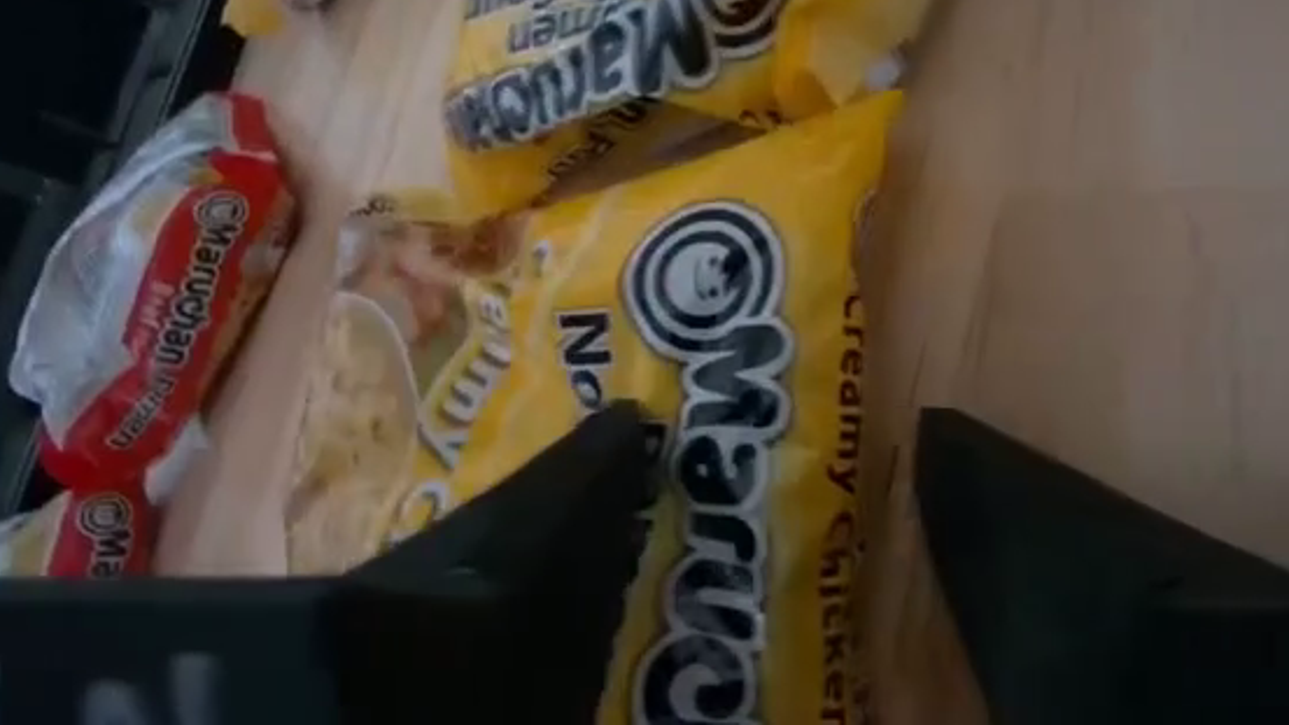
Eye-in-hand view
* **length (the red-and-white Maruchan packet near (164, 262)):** 14.7 centimeters.
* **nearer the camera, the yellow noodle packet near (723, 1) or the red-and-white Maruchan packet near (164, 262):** The yellow noodle packet.
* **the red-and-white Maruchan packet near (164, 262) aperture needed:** 6.5 centimeters.
